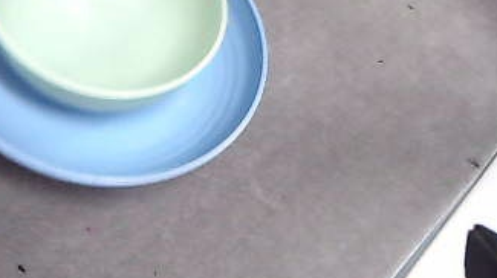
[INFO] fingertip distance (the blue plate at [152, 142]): 315 millimeters
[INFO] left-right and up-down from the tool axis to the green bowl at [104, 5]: 75 millimeters left, 46 millimeters down
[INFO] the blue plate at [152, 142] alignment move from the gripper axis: 40 millimeters left, 117 millimeters down
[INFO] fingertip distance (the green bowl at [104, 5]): 368 millimeters
